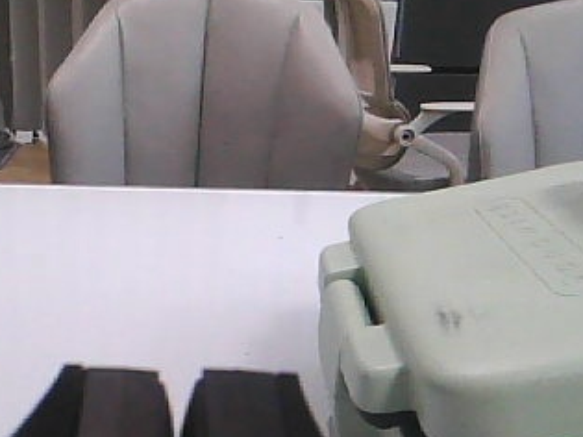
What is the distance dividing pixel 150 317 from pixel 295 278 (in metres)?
0.136

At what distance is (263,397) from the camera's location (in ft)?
0.352

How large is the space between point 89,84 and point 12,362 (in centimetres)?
89.8

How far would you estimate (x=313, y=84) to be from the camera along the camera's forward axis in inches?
55.57

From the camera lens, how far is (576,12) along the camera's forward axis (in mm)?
1447

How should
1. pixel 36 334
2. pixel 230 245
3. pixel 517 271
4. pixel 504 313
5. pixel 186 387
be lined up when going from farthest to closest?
pixel 230 245
pixel 36 334
pixel 186 387
pixel 517 271
pixel 504 313

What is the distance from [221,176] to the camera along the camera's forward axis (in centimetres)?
150.0

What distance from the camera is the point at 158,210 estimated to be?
86.1 cm

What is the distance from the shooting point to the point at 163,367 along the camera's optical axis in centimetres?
56.4

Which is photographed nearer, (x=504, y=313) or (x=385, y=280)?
(x=504, y=313)

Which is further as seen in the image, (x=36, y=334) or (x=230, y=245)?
(x=230, y=245)

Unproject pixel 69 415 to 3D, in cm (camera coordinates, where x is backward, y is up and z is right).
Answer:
(-9.9, -2.2, -2.5)

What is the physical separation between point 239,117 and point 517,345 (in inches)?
44.87

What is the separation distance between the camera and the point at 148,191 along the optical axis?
918 mm

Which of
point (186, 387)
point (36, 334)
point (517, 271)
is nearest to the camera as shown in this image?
point (517, 271)

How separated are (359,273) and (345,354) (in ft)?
0.296

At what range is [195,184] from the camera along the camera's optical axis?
151.9cm

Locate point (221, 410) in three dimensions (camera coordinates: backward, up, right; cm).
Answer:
(-10.2, -2.2, -0.8)

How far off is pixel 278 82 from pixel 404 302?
3.458 ft

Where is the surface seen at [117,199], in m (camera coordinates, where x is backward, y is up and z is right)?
(-0.884, 0.019, -0.171)

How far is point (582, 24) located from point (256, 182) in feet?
1.787

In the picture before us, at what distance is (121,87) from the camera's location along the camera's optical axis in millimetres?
1441

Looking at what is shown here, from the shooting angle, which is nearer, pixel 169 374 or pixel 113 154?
pixel 169 374
